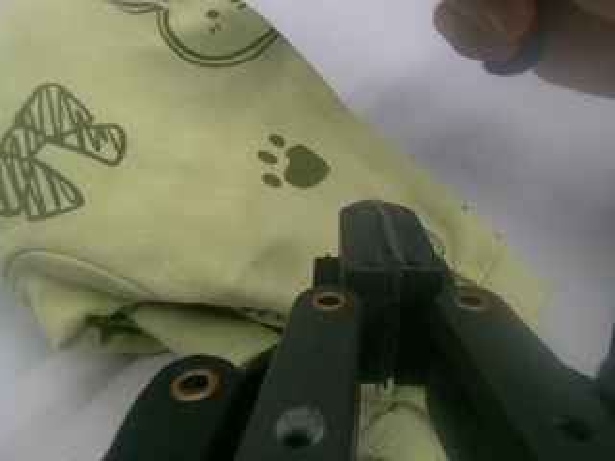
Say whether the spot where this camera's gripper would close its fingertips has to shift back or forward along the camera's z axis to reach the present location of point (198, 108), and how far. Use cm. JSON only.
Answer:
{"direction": "forward", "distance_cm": 2.8}

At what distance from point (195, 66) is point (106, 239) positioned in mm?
79

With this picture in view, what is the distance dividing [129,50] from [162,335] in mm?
93

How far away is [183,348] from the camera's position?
106 millimetres

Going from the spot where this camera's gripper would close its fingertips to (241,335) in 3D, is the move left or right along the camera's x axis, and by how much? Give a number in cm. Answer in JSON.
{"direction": "left", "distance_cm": 3.4}

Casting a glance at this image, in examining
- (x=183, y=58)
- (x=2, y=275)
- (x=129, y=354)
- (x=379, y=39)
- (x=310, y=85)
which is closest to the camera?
(x=2, y=275)

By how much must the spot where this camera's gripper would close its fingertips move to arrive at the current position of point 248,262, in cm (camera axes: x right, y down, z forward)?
(-3.2, 0.1, 0.5)

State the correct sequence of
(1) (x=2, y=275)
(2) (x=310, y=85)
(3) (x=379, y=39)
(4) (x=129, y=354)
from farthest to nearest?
(3) (x=379, y=39) > (2) (x=310, y=85) > (4) (x=129, y=354) > (1) (x=2, y=275)

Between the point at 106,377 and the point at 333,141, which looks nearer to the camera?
the point at 106,377

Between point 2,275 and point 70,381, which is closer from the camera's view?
point 2,275

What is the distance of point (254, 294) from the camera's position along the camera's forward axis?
0.114m

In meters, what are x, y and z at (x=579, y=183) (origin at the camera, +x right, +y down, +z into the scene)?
(0.152, -0.026, 0.223)

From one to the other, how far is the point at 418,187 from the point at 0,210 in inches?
5.70

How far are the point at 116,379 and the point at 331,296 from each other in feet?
0.290

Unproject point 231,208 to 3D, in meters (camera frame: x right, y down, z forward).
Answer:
(-0.023, -0.007, 0.127)

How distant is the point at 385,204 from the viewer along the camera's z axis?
0.387 ft

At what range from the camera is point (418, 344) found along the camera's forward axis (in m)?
0.084

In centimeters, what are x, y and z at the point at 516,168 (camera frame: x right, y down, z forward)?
(11.4, -3.4, 22.1)

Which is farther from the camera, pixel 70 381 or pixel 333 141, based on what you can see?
pixel 333 141

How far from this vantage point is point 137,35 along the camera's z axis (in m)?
0.144

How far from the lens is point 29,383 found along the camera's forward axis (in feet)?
0.418

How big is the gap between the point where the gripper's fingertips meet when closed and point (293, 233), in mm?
31

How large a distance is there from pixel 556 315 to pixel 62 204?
18.7 centimetres

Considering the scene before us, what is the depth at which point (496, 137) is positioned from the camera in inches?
9.12

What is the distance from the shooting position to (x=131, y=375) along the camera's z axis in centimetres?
12.3

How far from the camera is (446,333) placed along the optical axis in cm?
6.9

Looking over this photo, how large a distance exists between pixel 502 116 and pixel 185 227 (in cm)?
20.3
